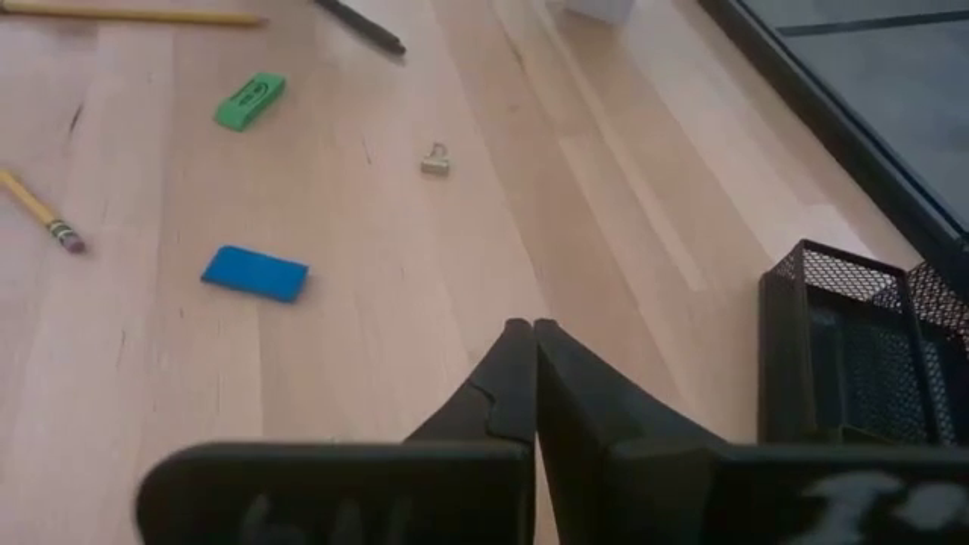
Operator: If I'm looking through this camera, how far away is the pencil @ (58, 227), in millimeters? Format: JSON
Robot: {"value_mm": 245}
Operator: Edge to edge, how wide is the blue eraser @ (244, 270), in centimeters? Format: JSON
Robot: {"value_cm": 2.0}
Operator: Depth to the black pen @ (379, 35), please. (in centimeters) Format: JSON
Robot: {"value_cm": 35.9}
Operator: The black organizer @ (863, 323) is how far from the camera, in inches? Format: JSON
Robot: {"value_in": 9.8}
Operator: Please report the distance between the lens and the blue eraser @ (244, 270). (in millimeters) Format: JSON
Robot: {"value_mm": 241}
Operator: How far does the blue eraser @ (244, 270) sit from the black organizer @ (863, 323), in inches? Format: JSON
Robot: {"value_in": 12.3}
